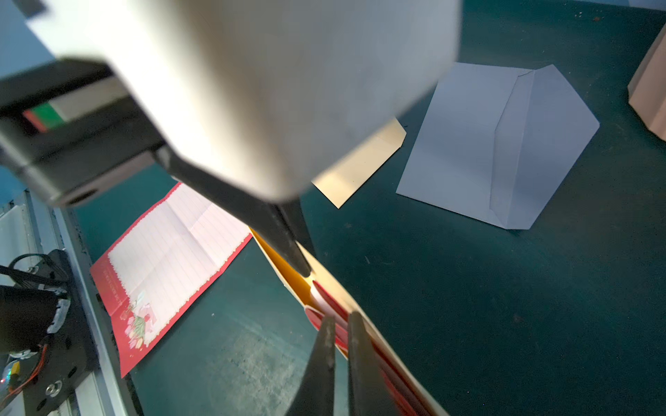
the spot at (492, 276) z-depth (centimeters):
21
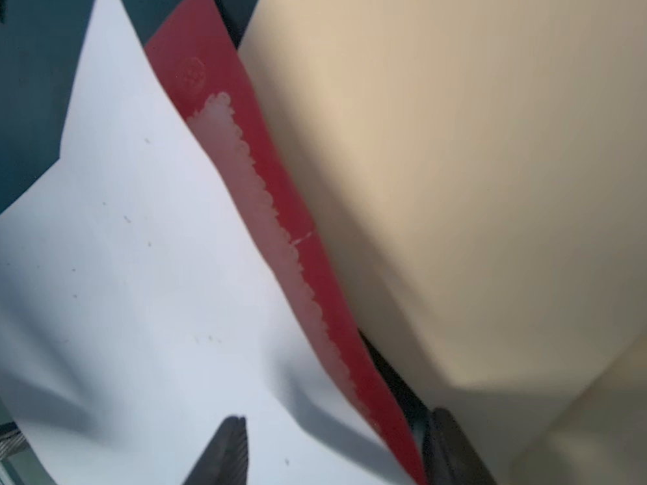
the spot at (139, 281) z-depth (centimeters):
14
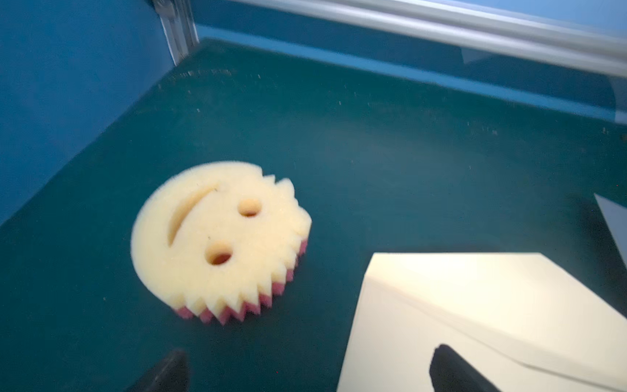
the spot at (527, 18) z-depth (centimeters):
30
